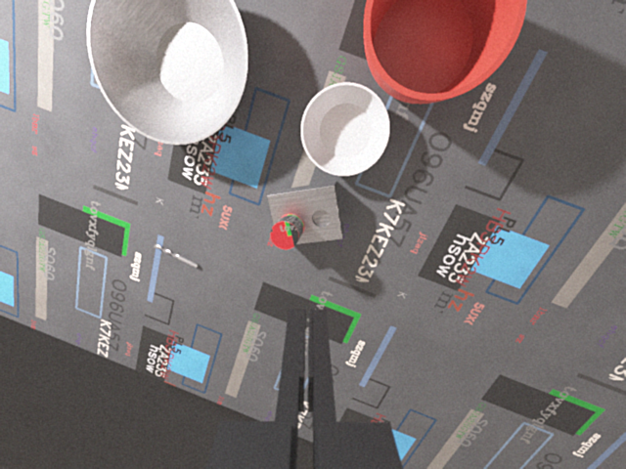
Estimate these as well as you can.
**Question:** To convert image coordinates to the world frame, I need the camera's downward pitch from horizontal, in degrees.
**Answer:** 69

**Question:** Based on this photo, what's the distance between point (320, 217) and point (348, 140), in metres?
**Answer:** 0.086

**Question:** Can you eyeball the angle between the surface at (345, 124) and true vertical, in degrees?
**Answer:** 90

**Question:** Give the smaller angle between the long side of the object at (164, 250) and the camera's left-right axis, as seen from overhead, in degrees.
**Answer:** 25

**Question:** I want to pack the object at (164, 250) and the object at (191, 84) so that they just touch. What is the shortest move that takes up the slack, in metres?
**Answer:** 0.149

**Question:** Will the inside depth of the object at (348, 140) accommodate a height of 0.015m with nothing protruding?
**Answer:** yes

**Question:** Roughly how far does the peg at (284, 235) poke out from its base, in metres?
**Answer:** 0.032

